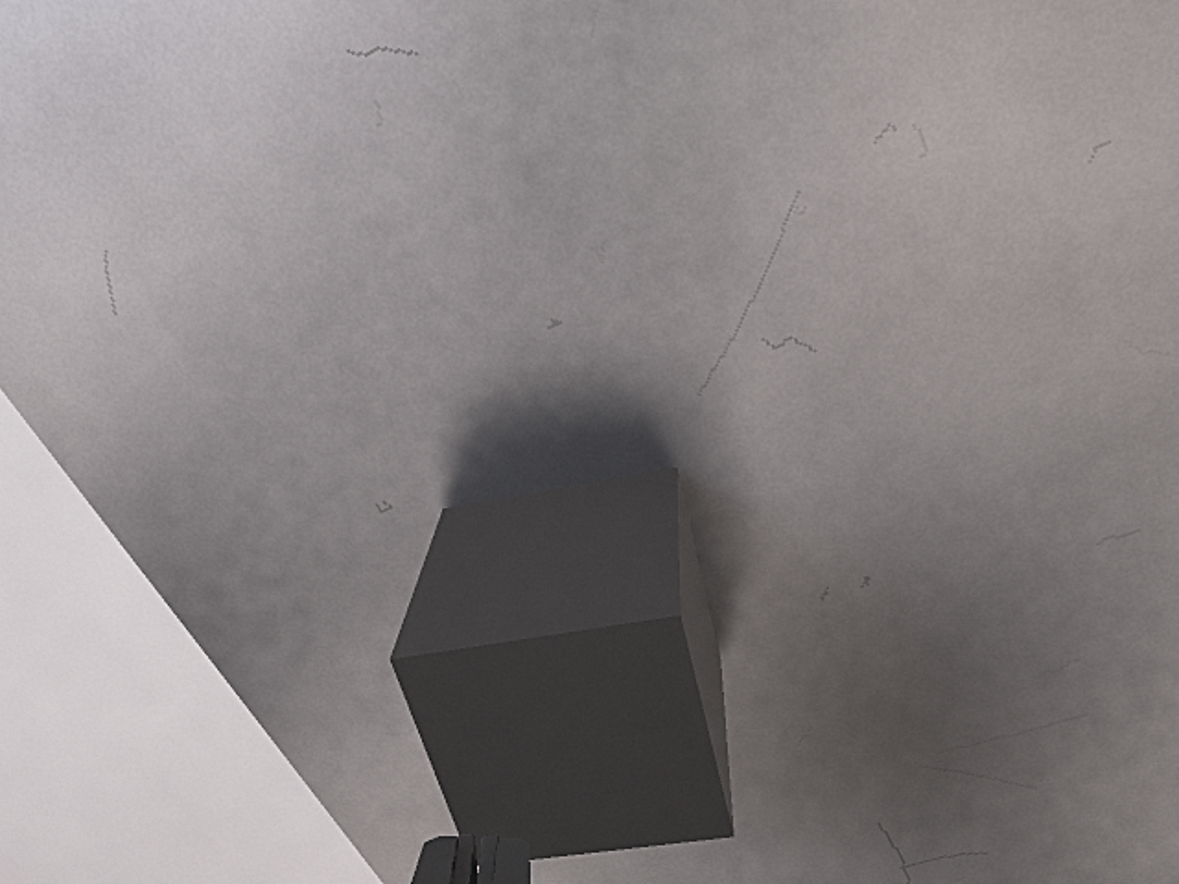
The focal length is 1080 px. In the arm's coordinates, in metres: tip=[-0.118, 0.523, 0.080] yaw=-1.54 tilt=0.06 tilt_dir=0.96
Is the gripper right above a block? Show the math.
Block: pixel (570, 671)
Where the gripper would land: (566, 400)
Error right in the image: about 0.003 m
Error up in the image: about -0.023 m
Image right, in the arm's axes = (cos(yaw), sin(yaw)) = (cos(-1.54), sin(-1.54)) = (0.031, -1.000)
Image up, in the arm's axes = (-sin(yaw), cos(yaw)) = (1.000, 0.031)
Move = error right * image right + error up * image up = 0.003 * (0.031, -1.000) + (-0.023) * (1.000, 0.031) = (-0.023, -0.004) m
New position = tip + move = (-0.118, 0.523) + (-0.023, -0.004) = (-0.141, 0.519) m
Length of the move = sqrt((-0.023)^2 + (-0.004)^2) = 0.023 m
Lined up (within 0.02 m)? 0.023 >= 0.02, so no
